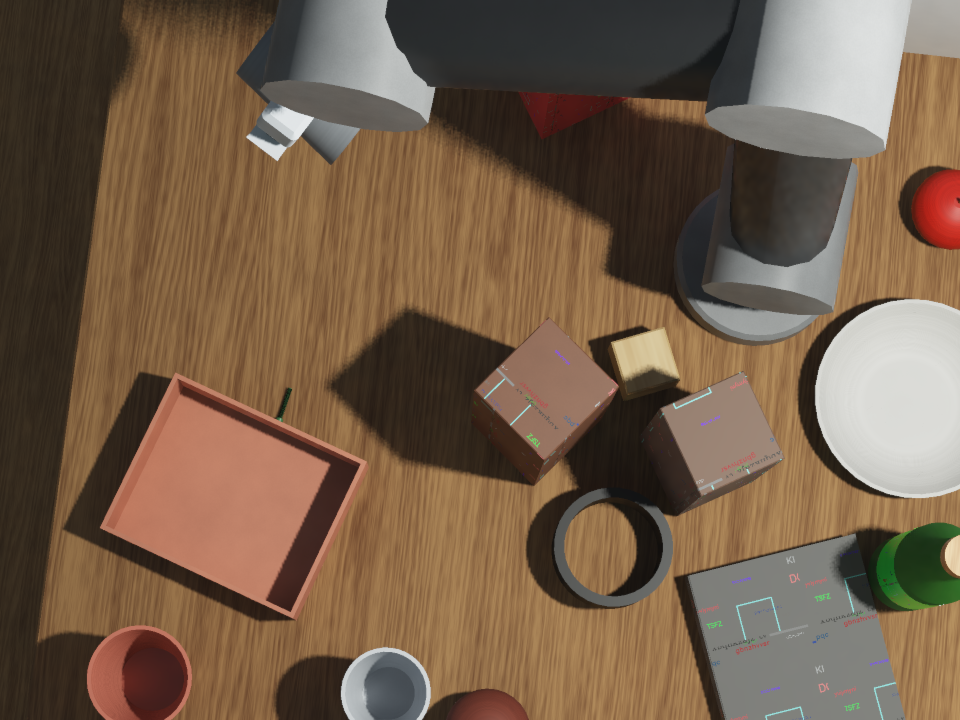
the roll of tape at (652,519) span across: 0.09 metres
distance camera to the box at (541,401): 1.78 metres
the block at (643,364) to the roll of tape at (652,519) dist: 0.12 metres
